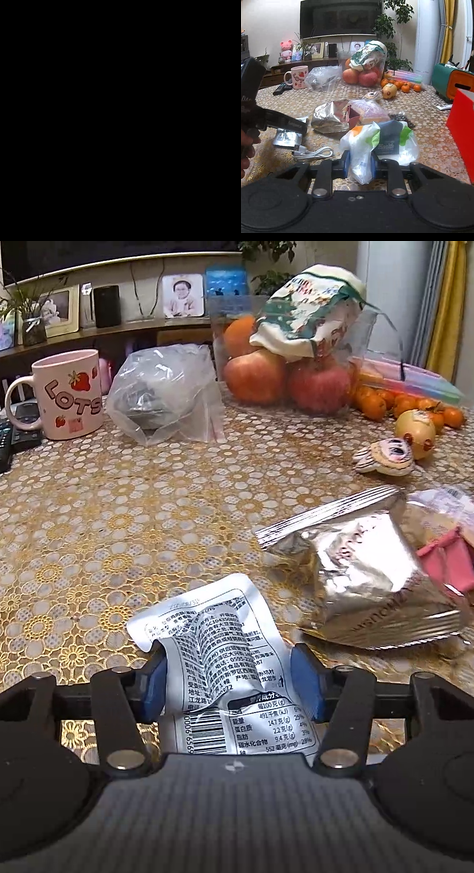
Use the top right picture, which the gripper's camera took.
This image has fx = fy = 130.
From the camera, how far is the silver packet at (x=287, y=138)?
1: 24 cm
2: 40 cm
3: 14 cm
1: 24 cm
Checking: how far is the point at (x=415, y=218) from my camera right now?
1: 10 cm
2: 4 cm
3: 2 cm
4: 6 cm
2: 4 cm
hey which is further back, the white plastic bag at (x=363, y=143) or the point at (x=437, y=59)
1: the point at (x=437, y=59)
2: the white plastic bag at (x=363, y=143)
1: the point at (x=437, y=59)
Is the point at (x=278, y=212) at less than 1 cm from the camera?
1: No
2: Yes
1: No
How far away from the viewer does the point at (x=279, y=193) sit?
1: 14 cm
2: 3 cm
3: 8 cm
4: 5 cm
4: 5 cm
